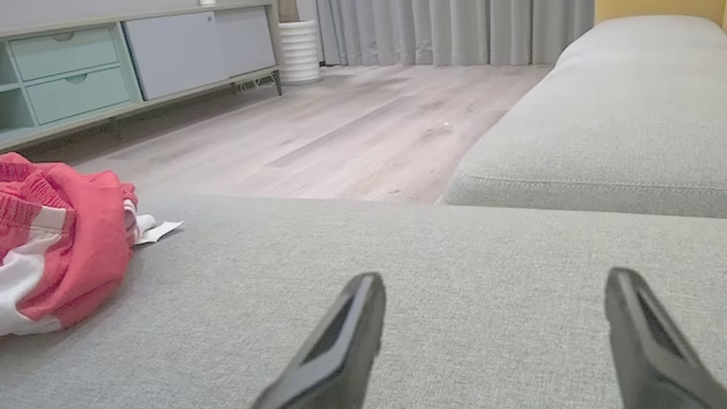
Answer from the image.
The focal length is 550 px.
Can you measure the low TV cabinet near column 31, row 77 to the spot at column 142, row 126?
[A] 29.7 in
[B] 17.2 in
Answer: A
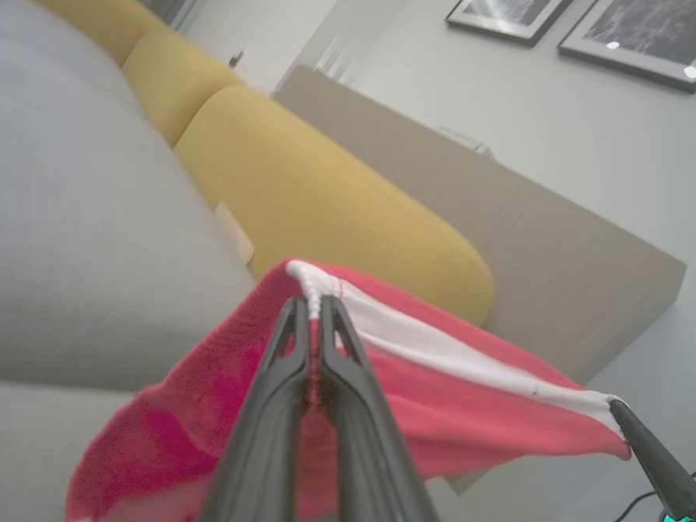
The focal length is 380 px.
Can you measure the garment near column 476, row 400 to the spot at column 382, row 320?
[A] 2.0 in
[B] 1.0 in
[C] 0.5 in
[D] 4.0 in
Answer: A
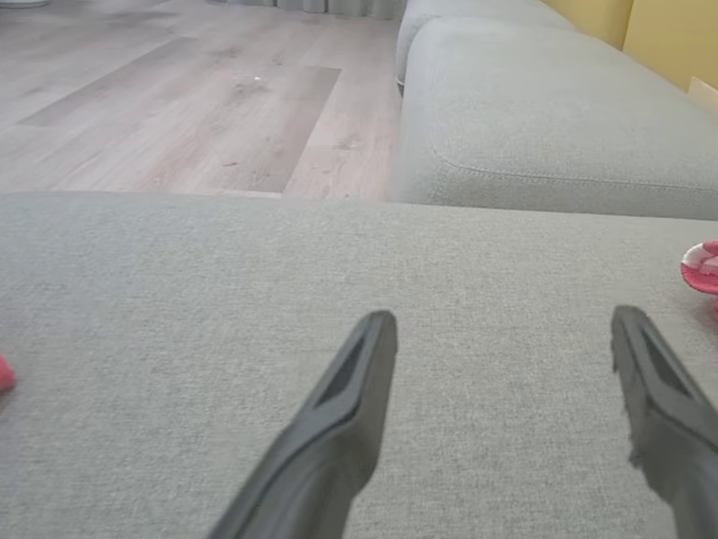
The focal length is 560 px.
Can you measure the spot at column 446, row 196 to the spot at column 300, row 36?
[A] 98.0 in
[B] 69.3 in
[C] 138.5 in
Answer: A
